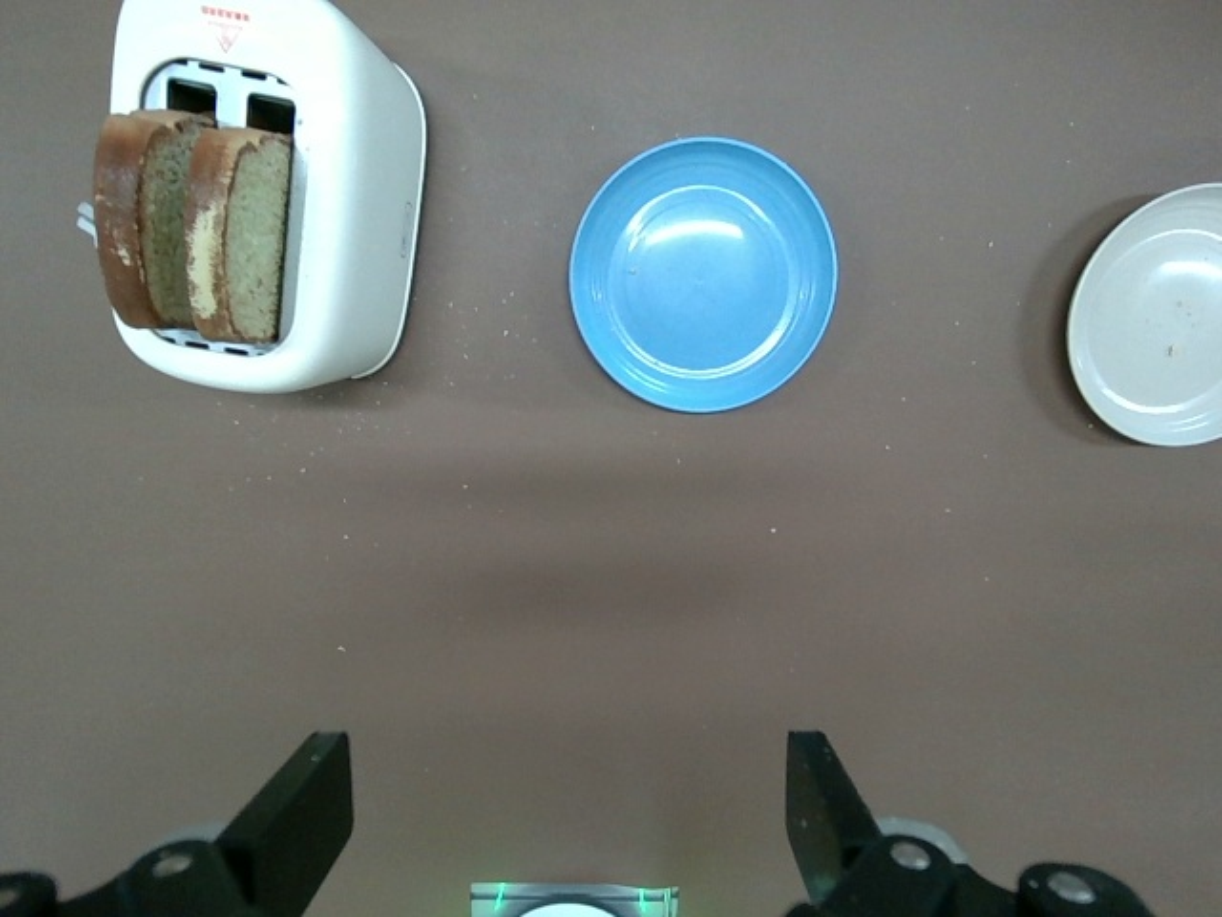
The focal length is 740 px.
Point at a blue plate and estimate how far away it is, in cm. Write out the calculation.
Pixel: (701, 268)
Edge pixels: (607, 371), (800, 177)
Apparent span = √((800 - 607)² + (371 - 177)²) = 274 px
Real span ≈ 19.8 cm
Distance = focal length × real span / apparent span = 740 × 19.8 / 274 = 53.5 cm
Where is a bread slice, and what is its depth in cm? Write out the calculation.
Pixel: (239, 163)
Edge pixels: (226, 341), (243, 129)
Apparent span = √((243 - 226)² + (341 - 129)²) = 213 px
Real span ≈ 10.0 cm
Distance = focal length × real span / apparent span = 740 × 10.0 / 213 = 34.7 cm
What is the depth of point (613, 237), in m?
0.55
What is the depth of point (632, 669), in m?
0.64
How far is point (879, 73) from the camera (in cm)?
54.1
